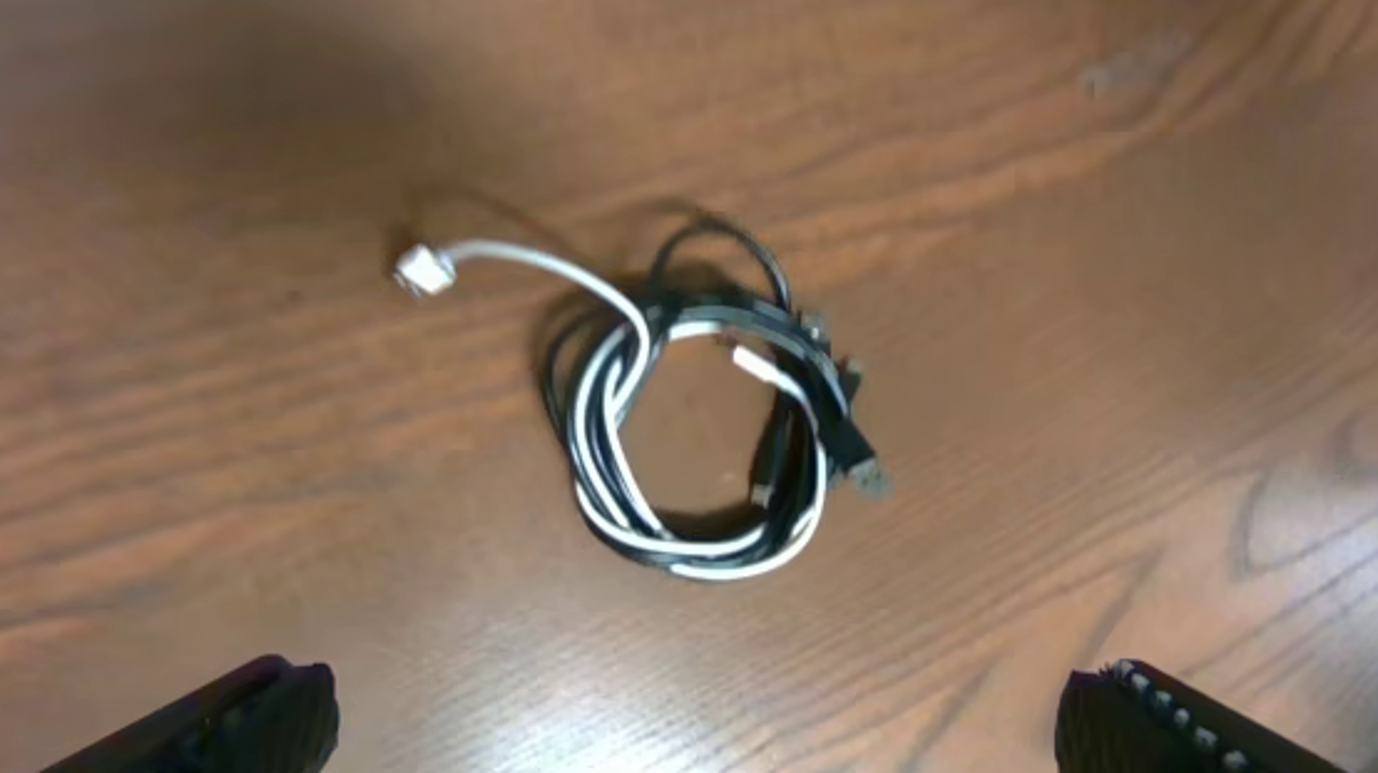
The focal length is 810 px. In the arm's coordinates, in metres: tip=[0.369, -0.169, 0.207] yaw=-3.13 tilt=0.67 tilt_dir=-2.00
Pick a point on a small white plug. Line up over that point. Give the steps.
Small white plug: pixel (429, 274)
Where the gripper would land: (511, 588)
Gap right in the picture ≈ -0.035 m
Gap up in the picture ≈ 0.109 m
Picture right, in the arm's axes = (cos(yaw), sin(yaw)) = (cos(-3.13), sin(-3.13)) = (-1.000, -0.012)
Picture up, in the arm's axes = (-sin(yaw), cos(yaw)) = (0.012, -1.000)
Move = gap right × picture right + gap up × picture up = -0.035 × (-1.000, -0.012) + 0.109 × (0.012, -1.000) = (0.036, -0.109) m
New position = tip + move = (0.369, -0.169) + (0.036, -0.109) = (0.405, -0.278) m
Length of the move = √(0.036² + (-0.109)²) = 0.115 m
Lined up already (within 0.02 m)? 0.115 ≥ 0.02, so no
